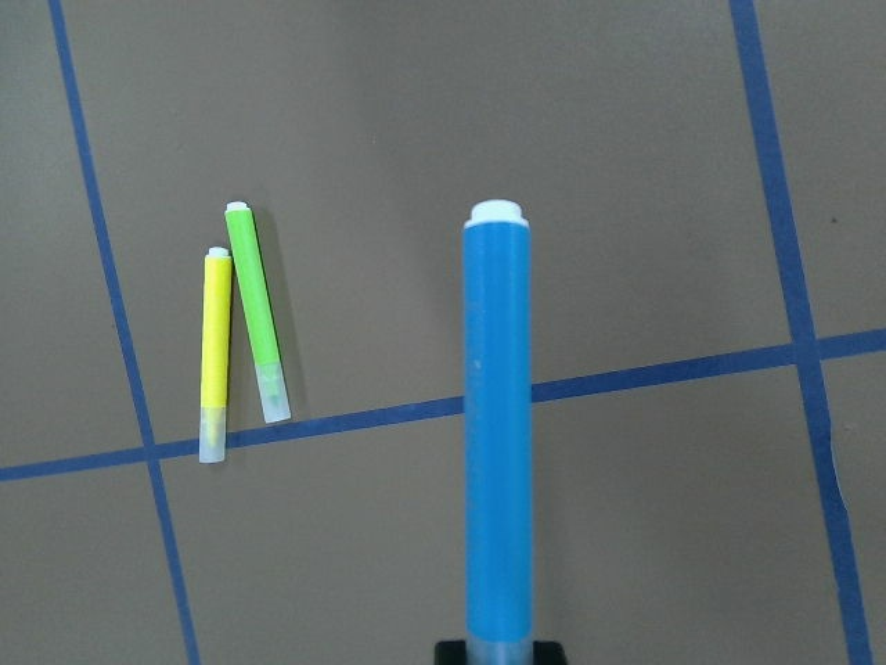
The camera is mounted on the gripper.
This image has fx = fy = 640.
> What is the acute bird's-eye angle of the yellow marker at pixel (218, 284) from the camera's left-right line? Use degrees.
85
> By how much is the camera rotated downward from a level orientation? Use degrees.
71
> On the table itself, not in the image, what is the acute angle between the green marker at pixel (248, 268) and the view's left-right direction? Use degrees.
79
